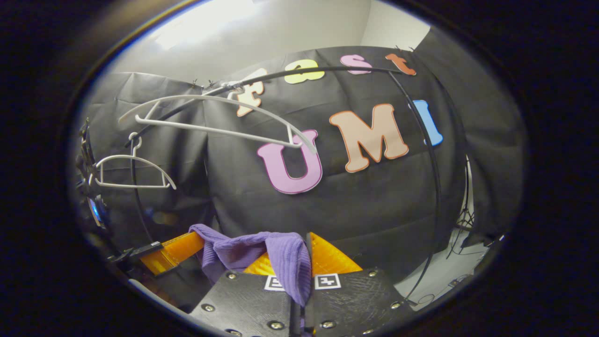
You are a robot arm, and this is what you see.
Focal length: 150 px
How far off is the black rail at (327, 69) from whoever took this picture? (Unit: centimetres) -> 30.2 cm
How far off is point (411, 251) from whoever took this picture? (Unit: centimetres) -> 54.1 cm
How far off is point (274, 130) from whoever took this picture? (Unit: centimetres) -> 69.9 cm
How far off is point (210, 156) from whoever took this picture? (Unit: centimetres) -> 70.8 cm
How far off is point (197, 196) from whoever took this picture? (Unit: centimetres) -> 58.9 cm
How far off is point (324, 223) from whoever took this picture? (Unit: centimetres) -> 63.7 cm
